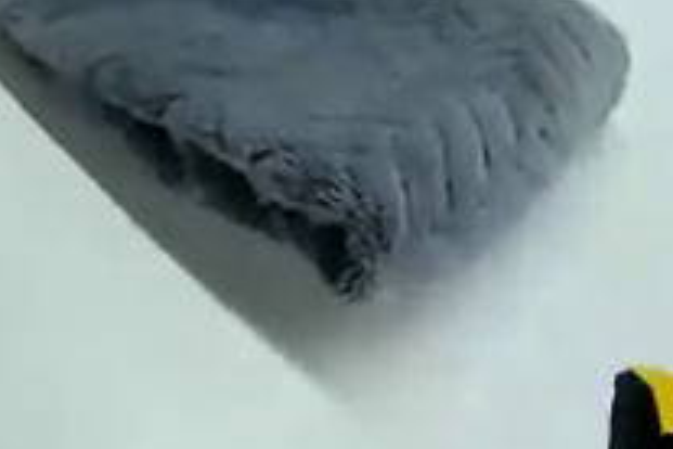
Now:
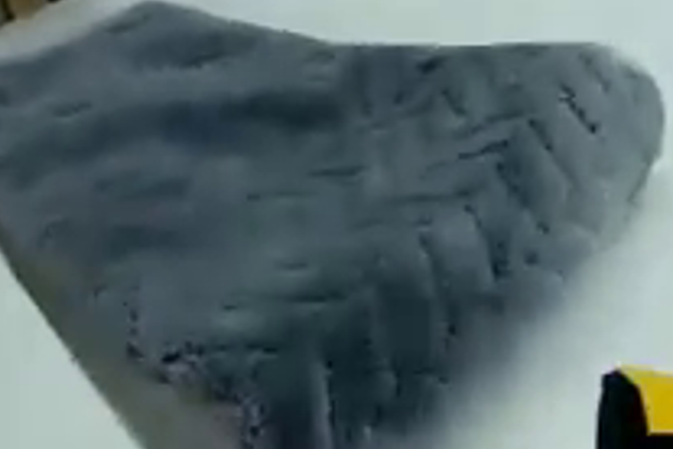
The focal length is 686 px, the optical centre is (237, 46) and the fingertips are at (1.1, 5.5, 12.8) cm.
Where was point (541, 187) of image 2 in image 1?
[548, 86]
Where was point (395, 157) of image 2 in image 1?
[418, 48]
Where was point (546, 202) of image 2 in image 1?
[553, 97]
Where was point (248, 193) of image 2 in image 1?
[291, 54]
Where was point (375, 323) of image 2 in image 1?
[436, 152]
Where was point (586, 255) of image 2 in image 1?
[574, 152]
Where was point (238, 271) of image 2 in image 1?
[309, 102]
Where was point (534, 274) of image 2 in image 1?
[543, 151]
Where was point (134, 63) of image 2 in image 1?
out of view
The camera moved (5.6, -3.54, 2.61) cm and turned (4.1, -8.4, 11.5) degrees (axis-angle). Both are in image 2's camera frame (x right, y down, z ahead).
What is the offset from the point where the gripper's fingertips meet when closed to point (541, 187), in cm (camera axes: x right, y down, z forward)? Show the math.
In image 1: (548, 86)
Lens distortion: large, but it has little effect on this depth
Without the rotation = (548, 86) rotated by (-4.1, 8.4, -11.5) degrees = (687, 62)
Disparity in x = 687 - 541 = 146 px
Pixels from centre = 687 - 237 = 450 px
Depth = (focal length * move right - pixels from centre * move ahead) / disparity = (686 * 5.6 - 450 * 2.61) / 146 = (3841.6 - 1174.5) / 146 = 2667.1 / 146 = 18.3 cm
Right of the camera ≈ 8.8 cm
Down from the camera ≈ 4.1 cm
Offset = (right, down, depth) - fingertips = (8.8, 4.1, 18.3) - (1.1, 5.5, 12.8) = (7.7, -1.4, 5.5) cm
Is that point where the fingertips would close? no
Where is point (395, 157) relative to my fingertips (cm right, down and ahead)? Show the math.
In image 1: (418, 48)
Lens distortion: small
Without the rotation = (418, 48) rotated by (-4.1, 8.4, -11.5) degrees = (532, 50)
Disparity in x = 532 - 395 = 137 px
Pixels from centre = 532 - 237 = 295 px
Depth = (focal length * move right - pixels from centre * move ahead) / disparity = (686 * 5.6 - 295 * 2.61) / 137 = (3841.6 - 769.95) / 137 = 3071.65 / 137 = 22.4 cm
Right of the camera ≈ 5.3 cm
Down from the camera ≈ 3.8 cm
Offset = (right, down, depth) - fingertips = (5.3, 3.8, 22.4) - (1.1, 5.5, 12.8) = (4.2, -1.7, 9.6) cm
Is that point where the fingertips would close? no
